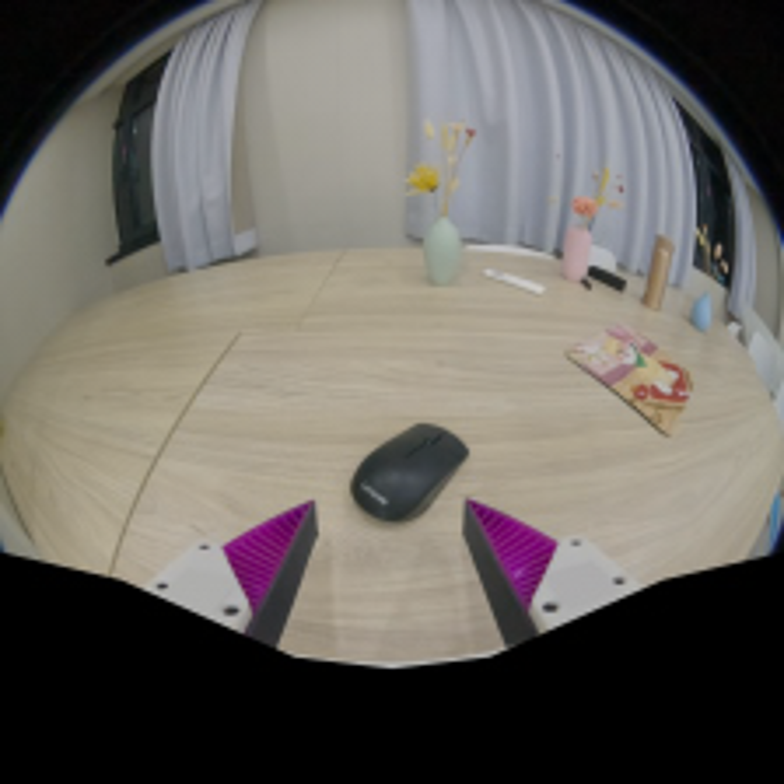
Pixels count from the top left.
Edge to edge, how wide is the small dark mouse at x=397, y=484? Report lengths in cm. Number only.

5.7

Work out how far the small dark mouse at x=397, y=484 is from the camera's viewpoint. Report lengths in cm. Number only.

21.4

